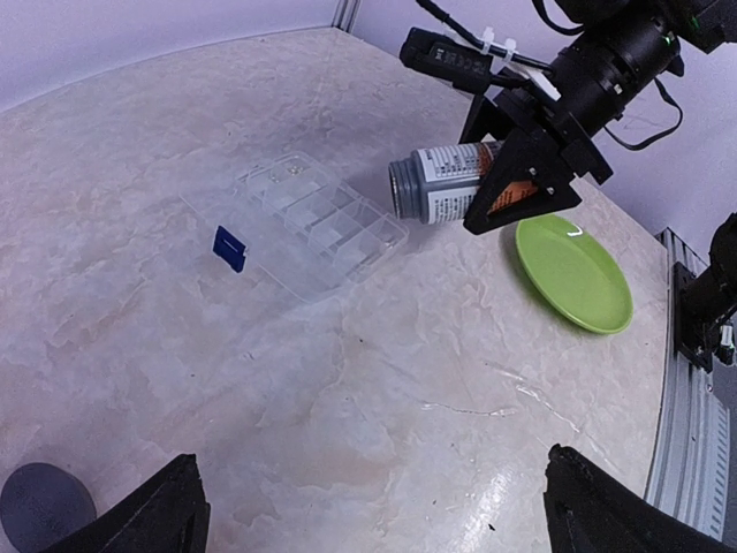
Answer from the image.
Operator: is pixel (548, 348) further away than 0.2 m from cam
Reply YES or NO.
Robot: YES.
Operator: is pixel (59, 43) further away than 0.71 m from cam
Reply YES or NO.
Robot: NO.
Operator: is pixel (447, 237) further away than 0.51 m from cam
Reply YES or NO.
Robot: NO.
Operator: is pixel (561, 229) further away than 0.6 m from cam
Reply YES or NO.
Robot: NO.
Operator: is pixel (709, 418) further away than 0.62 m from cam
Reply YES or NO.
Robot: NO.
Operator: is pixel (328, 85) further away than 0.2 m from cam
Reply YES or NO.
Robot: YES.
